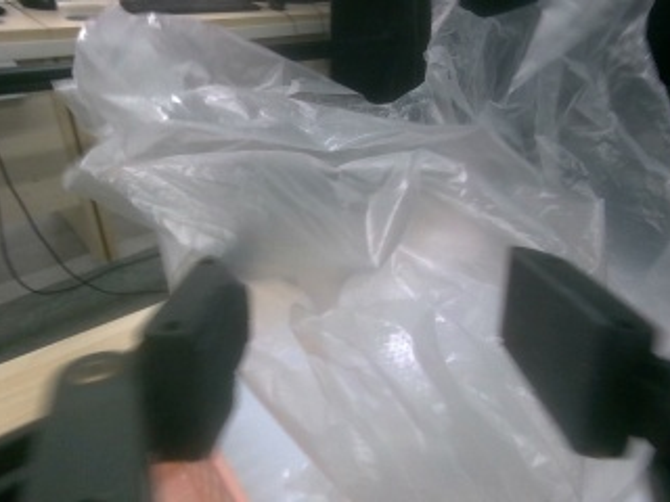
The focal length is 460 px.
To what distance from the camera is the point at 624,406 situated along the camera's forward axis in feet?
0.238

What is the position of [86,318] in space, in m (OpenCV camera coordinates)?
(-0.732, 0.200, 1.330)

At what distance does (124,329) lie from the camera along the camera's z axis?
440 millimetres

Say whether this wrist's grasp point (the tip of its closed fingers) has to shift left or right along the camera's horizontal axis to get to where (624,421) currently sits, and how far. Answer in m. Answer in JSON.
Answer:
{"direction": "right", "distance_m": 0.038}

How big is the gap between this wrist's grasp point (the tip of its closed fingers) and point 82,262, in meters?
1.653

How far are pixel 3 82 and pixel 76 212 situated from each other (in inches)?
28.40

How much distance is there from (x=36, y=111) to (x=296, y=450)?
125.6cm

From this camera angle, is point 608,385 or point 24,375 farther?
point 24,375

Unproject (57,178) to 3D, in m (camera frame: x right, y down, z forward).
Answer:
(-0.807, -0.210, 1.310)

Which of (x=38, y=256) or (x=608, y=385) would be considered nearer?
(x=608, y=385)

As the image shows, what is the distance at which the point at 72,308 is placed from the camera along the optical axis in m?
1.353

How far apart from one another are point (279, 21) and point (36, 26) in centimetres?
70.1

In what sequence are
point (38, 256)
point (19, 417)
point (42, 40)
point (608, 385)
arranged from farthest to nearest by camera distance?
point (38, 256), point (42, 40), point (19, 417), point (608, 385)

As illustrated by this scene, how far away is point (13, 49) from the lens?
1072mm

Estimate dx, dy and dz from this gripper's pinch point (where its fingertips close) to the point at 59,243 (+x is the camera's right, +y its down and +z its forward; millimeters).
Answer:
(-948, -33, 1423)

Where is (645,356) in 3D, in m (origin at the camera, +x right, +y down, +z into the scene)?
(0.048, 0.016, 0.070)

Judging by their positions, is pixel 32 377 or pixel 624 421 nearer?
pixel 624 421

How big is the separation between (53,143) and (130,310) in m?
0.523

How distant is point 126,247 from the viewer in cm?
158.9

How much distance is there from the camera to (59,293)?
1.398 meters

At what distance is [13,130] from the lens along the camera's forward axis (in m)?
1.173

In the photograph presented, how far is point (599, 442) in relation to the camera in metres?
0.075

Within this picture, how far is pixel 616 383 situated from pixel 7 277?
1738 mm

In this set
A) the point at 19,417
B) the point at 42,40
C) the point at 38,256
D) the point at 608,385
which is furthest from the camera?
the point at 38,256

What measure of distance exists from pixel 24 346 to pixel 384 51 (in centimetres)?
132.4

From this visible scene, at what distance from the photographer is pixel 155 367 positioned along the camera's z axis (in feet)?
0.229

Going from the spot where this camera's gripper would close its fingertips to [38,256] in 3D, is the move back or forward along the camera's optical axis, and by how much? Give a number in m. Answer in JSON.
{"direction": "forward", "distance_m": 1.382}
